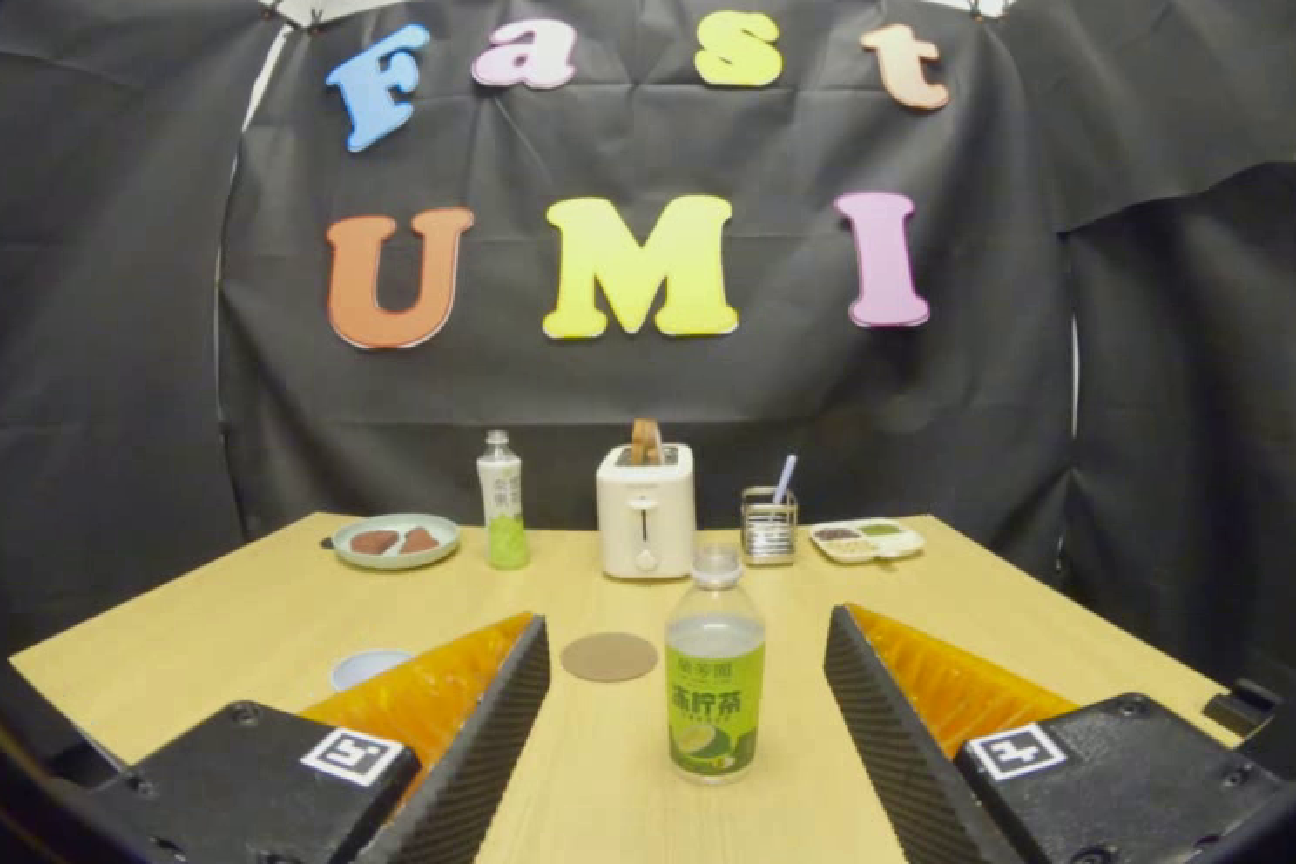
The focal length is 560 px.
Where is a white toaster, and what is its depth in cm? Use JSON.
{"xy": [648, 513], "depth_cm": 67.5}
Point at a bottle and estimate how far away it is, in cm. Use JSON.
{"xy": [718, 634], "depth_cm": 27.4}
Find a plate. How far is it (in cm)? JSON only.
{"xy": [401, 521], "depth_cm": 81.2}
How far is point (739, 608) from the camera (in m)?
0.284
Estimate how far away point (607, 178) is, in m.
0.972
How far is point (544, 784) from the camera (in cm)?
26.6
